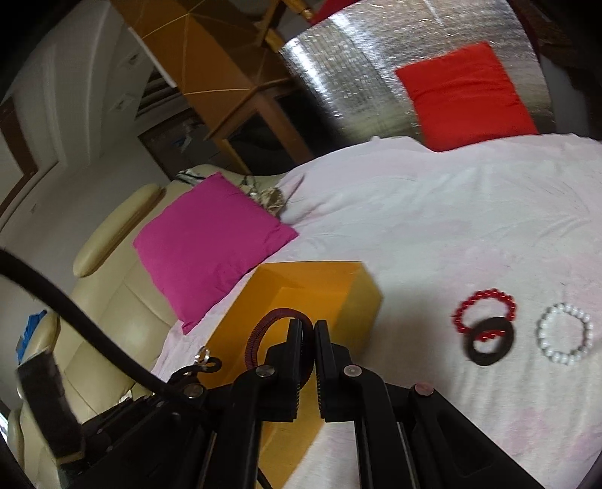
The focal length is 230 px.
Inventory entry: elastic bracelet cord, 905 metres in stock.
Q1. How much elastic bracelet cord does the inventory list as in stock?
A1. The inventory lists 905 metres of elastic bracelet cord.

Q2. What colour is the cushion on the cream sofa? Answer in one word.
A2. Pink

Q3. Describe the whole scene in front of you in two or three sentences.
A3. The view is tilted and shows a room with a cream sofa, a pink cushion and a surface covered by a pale sheet. A yellow open box sits on the sheet near my gripper, which has a dark ring at its jaws, and two beaded bracelets and another dark ring lie to the right. Behind them are a red cushion, a shiny silver sheet and some brown wooden furniture.

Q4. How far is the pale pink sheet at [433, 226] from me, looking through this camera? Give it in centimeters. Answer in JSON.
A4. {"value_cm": 30.5}

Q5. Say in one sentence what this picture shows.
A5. My black gripper is holding a dark maroon ring in front of a yellow box on a pale sheet, with a red beaded bracelet, a dark ring and a white beaded bracelet lying to the right.

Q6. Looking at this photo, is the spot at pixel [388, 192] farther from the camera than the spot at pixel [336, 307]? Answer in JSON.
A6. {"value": true}

